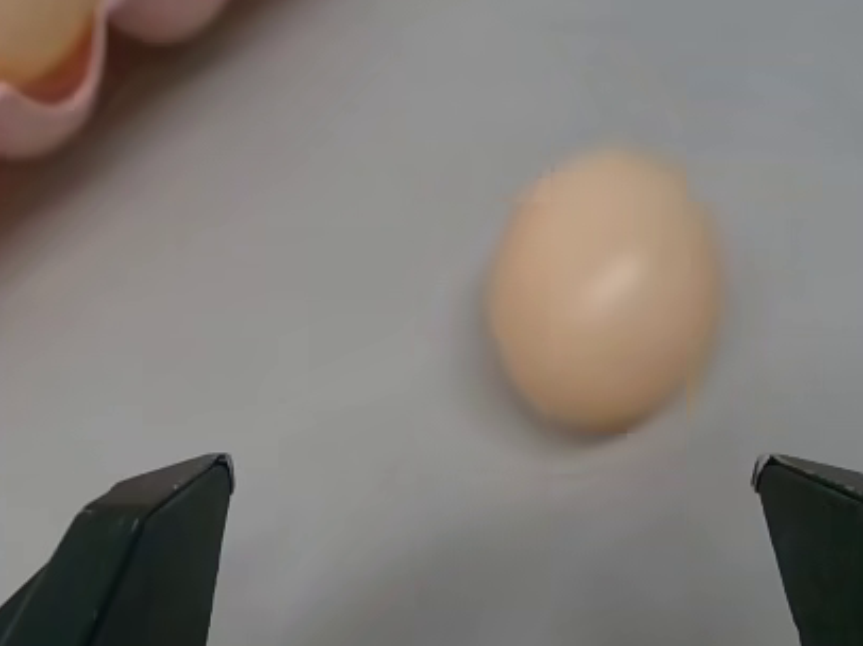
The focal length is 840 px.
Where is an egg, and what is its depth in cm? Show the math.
Location: (602, 290)
Endpoints: (498, 364), (710, 218)
Size in the image = sqrt((710 - 498)^2 + (364 - 218)^2) = 257 px
Physical size ≈ 4.5 cm
Distance = focal length * physical size / size in the image = 840 * 4.5 / 257 = 14.7 cm
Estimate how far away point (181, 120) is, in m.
0.19
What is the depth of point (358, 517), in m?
0.14
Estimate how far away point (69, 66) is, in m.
0.16
